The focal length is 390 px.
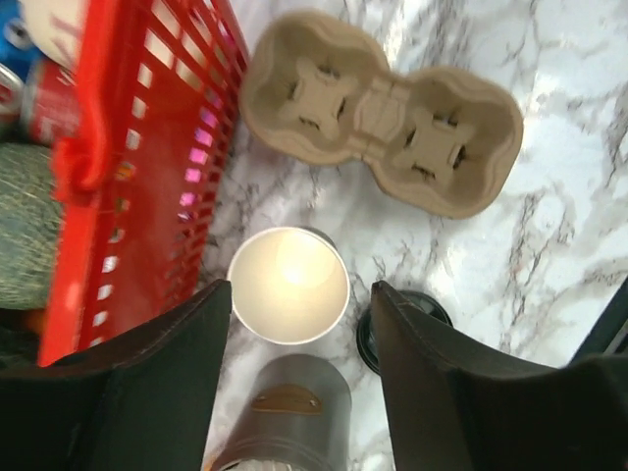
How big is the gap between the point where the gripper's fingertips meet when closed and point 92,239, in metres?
0.09

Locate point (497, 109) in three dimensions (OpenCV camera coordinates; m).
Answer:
(0.138, -0.100, 0.290)

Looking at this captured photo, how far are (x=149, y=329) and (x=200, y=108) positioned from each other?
0.20 metres

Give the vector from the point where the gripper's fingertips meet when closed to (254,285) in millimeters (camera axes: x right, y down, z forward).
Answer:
(-42, 16, 152)

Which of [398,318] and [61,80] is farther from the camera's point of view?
[61,80]

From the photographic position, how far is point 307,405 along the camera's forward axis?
1.018 ft

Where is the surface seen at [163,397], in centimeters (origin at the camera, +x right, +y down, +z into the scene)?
(-3.3, 3.4, 8.3)

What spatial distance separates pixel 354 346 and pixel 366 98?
24.0 cm

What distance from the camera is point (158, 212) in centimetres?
24.2

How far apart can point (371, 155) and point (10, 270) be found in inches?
10.30

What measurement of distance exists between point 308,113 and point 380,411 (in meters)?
0.31

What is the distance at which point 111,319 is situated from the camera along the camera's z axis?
21.8cm

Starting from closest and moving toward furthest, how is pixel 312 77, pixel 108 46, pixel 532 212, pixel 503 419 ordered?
pixel 503 419
pixel 108 46
pixel 312 77
pixel 532 212

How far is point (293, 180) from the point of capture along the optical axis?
0.38 meters

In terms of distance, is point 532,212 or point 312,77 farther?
point 532,212

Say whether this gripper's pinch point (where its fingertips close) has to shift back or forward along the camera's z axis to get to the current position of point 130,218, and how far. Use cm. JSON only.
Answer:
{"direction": "forward", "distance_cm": 5.7}

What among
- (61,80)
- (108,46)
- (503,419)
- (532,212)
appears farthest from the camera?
(532,212)

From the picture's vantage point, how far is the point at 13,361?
250 millimetres

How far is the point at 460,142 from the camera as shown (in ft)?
1.08

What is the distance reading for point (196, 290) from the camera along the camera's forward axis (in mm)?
404

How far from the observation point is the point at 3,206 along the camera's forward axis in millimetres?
239

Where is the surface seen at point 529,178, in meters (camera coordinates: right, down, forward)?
(0.196, -0.057, 0.352)

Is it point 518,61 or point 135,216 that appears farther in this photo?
point 518,61

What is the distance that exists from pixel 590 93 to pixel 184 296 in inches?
16.21

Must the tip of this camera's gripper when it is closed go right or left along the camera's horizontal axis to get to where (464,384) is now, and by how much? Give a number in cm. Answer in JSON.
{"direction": "right", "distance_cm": 2.8}

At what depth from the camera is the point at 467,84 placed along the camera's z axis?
0.932 ft

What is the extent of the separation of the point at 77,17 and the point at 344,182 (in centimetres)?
23.7
